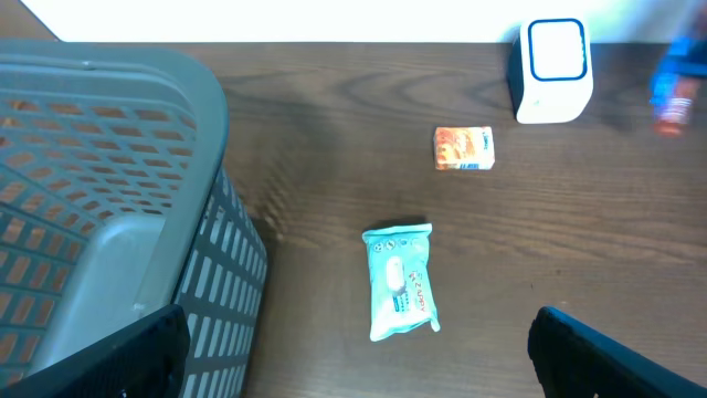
Q1. In gripper-forward terms, how far away is the orange box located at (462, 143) from the tips?
A1. 391 millimetres.

Q2. How far ahead of the fingertips, in the direction they point, is the wipes pack?
A2. 229 millimetres.

Q3. Operator question: is the wipes pack on the right of the gripper? (yes/no)
A3. Yes.

Q4. How much lateral travel brings the tool tip in line with the orange box?
A4. Right 141 millimetres.

